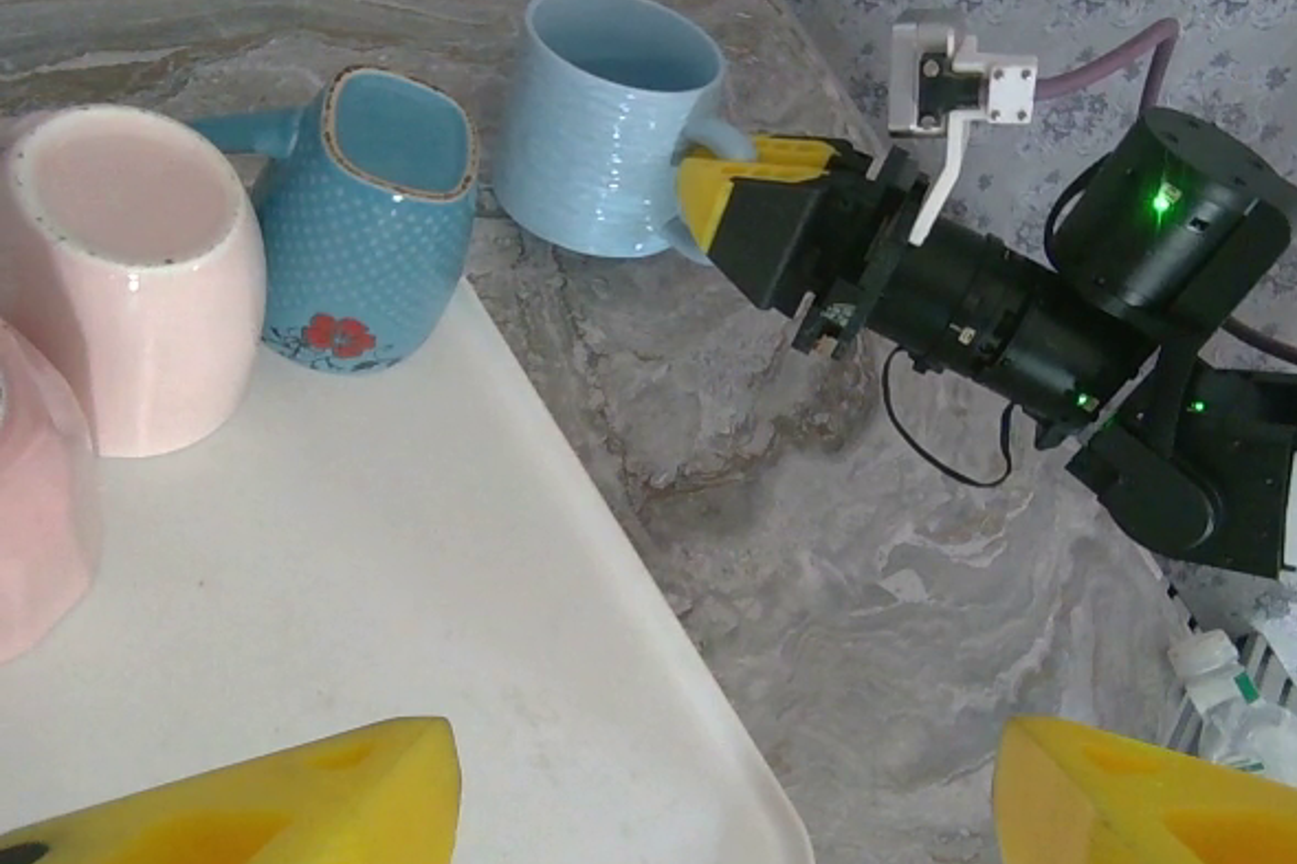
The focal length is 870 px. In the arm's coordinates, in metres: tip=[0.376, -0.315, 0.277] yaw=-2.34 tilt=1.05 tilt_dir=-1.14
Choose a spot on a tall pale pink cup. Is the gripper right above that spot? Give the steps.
Tall pale pink cup: at (128, 229)
Spot straight below the gripper: (314, 858)
Error right in the image ≈ -0.095 m
Error up in the image ≈ 0.142 m
Image right, in the arm's axes = (cos(yaw), sin(yaw)) = (cos(-2.34), sin(-2.34)) = (-0.696, -0.718)
Image up, in the arm's axes = (-sin(yaw), cos(yaw)) = (0.718, -0.696)
Move = error right × image right + error up × image up = -0.095 × (-0.696, -0.718) + 0.142 × (0.718, -0.696) = (0.168, -0.031) m
Target = tip + move = (0.376, -0.315) + (0.168, -0.031) = (0.544, -0.346) m
Distance to move = √(0.168² + (-0.031)²) = 0.171 m
Lined up (within 0.02 m)? 0.171 ≥ 0.02, so no
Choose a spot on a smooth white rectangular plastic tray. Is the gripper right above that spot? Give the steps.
Smooth white rectangular plastic tray: at (392, 544)
Spot straight below the gripper: (314, 858)
Error right in the image ≈ 0.005 m
Error up in the image ≈ 0.111 m
Image right, in the arm's axes = (cos(yaw), sin(yaw)) = (cos(-2.34), sin(-2.34)) = (-0.696, -0.718)
Image up, in the arm's axes = (-sin(yaw), cos(yaw)) = (0.718, -0.696)
Move = error right × image right + error up × image up = 0.005 × (-0.696, -0.718) + 0.111 × (0.718, -0.696) = (0.076, -0.081) m
Target = tip + move = (0.376, -0.315) + (0.076, -0.081) = (0.452, -0.396) m
Distance to move = √(0.076² + (-0.081)²) = 0.111 m
Lined up (within 0.02 m)? 0.111 ≥ 0.02, so no
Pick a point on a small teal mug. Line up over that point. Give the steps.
Small teal mug: at (368, 187)
Spot straight below the gripper: (314, 858)
Error right in the image ≈ -0.042 m, after correcting for the viewing angle (in raw pixels, the point is right of the landing spot)
Error up in the image ≈ 0.185 m
Image right, in the arm's axes = (cos(yaw), sin(yaw)) = (cos(-2.34), sin(-2.34)) = (-0.696, -0.718)
Image up, in the arm's axes = (-sin(yaw), cos(yaw)) = (0.718, -0.696)
Move = error right × image right + error up × image up = -0.042 × (-0.696, -0.718) + 0.185 × (0.718, -0.696) = (0.162, -0.099) m
Target = tip + move = (0.376, -0.315) + (0.162, -0.099) = (0.538, -0.414) m
Distance to move = √(0.162² + (-0.099)²) = 0.190 m
Already lined up (within 0.02 m)? 0.190 ≥ 0.02, so no
